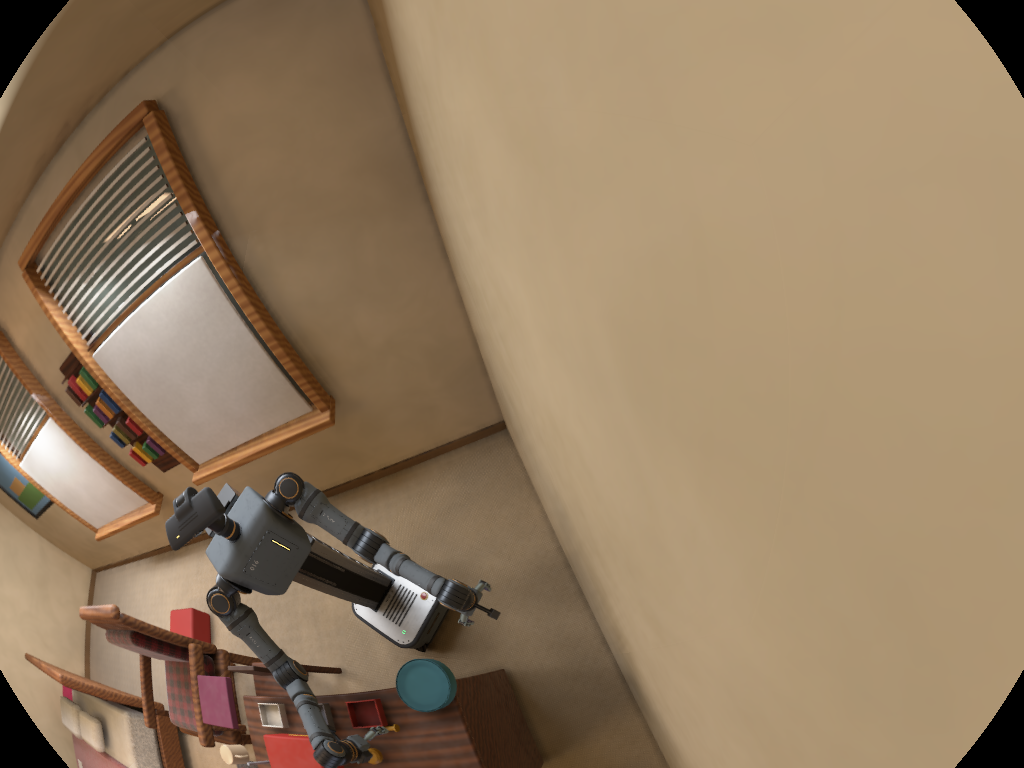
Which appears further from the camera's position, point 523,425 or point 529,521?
point 529,521

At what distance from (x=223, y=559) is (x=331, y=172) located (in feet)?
4.563

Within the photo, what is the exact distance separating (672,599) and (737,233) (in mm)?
344

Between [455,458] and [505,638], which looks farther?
[455,458]

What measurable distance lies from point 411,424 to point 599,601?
156.0 cm

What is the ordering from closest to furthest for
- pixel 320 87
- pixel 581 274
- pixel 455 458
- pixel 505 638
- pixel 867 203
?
pixel 867 203
pixel 581 274
pixel 320 87
pixel 505 638
pixel 455 458

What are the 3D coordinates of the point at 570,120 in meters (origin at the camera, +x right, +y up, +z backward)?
(0.032, 0.143, -0.153)

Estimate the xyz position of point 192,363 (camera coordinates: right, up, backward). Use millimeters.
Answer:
(-1560, 100, -1224)

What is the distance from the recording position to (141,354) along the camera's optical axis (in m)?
1.048

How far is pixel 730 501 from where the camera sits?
15.3 cm

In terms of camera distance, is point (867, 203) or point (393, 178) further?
point (393, 178)

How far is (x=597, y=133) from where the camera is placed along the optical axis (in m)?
0.138

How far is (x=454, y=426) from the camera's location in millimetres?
2314

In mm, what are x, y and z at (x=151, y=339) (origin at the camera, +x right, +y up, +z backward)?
(-1715, 212, -1042)

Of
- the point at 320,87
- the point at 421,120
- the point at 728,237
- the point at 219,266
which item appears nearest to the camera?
the point at 728,237

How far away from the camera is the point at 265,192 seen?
102.1 cm

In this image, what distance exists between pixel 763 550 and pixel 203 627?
11.274 ft

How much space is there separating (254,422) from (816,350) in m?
2.153

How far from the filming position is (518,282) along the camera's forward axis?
43.2 cm

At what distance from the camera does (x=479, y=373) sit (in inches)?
81.85

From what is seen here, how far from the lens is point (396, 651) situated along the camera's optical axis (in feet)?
5.056

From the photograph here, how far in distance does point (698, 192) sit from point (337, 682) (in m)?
2.533

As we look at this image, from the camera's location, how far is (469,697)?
865 millimetres
